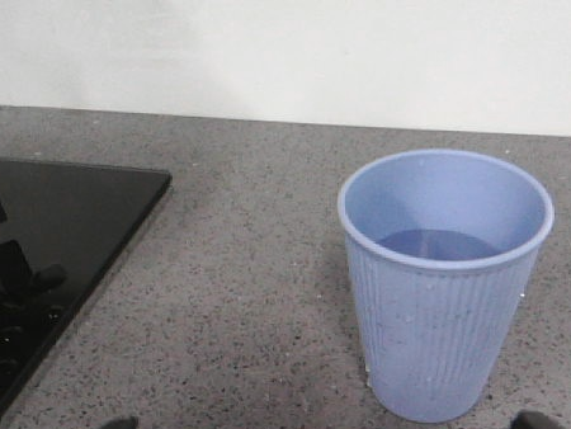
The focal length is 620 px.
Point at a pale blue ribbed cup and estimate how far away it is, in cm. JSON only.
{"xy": [447, 227], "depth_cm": 28.6}
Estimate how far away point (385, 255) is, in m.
0.218
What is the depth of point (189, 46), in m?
0.502
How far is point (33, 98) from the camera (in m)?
0.560
